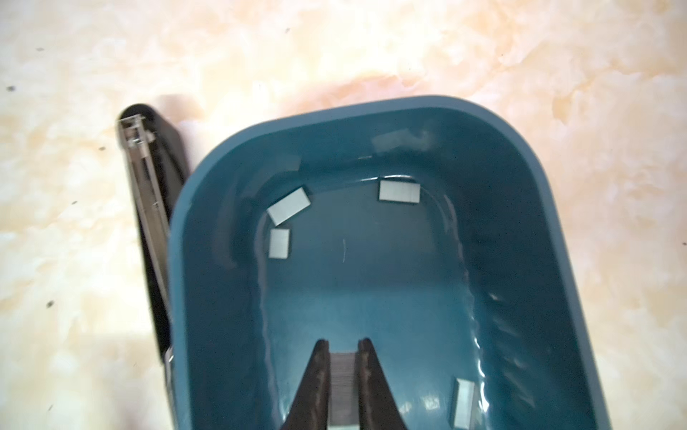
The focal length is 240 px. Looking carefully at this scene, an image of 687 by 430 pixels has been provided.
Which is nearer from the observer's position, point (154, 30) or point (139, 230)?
point (139, 230)

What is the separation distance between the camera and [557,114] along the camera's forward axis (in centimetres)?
17.4

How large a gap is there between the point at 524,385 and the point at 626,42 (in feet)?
0.80

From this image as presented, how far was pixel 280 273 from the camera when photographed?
0.16 m

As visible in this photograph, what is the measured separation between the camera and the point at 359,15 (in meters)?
0.18

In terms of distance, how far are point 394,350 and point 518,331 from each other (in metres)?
0.07

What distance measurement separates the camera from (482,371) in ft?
0.51

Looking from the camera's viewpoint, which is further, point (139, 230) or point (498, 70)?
point (498, 70)

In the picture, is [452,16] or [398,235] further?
[452,16]

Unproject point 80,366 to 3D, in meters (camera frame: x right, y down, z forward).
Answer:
(-0.174, 0.094, 0.160)

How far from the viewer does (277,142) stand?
0.387 ft

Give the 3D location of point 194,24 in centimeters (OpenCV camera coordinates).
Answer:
(-11.3, -13.7, 18.5)

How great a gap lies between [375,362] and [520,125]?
0.601 ft

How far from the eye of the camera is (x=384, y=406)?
0.06m

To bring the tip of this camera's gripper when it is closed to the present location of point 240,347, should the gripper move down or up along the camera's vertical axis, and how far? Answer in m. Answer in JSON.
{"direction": "down", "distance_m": 0.018}

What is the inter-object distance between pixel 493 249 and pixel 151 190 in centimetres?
20.6

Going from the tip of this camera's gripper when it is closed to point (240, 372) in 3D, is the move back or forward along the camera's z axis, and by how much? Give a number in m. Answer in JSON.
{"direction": "forward", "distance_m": 0.037}

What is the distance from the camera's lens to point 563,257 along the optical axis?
0.331ft

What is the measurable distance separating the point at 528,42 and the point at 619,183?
115 millimetres

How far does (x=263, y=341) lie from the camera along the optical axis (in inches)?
6.04

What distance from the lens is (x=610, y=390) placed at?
153mm

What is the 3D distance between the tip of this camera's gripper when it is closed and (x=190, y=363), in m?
0.06

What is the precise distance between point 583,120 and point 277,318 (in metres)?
0.25

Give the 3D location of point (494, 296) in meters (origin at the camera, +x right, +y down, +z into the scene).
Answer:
(0.095, 0.047, 0.149)

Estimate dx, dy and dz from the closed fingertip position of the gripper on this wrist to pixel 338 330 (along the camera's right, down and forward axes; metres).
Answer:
(-0.001, 0.019, 0.061)
